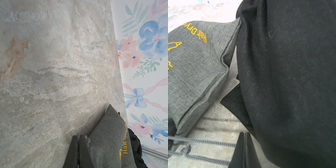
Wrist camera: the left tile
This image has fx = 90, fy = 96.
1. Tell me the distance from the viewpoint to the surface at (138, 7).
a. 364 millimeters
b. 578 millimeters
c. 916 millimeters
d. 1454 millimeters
a
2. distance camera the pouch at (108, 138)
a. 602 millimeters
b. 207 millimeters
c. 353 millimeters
b
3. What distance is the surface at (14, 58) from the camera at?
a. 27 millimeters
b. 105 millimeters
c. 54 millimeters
b
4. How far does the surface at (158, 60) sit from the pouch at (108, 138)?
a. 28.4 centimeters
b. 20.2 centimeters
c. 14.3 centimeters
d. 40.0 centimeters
d
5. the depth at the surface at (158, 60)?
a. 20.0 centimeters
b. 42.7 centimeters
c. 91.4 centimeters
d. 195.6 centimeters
b
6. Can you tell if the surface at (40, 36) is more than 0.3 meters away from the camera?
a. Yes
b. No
b
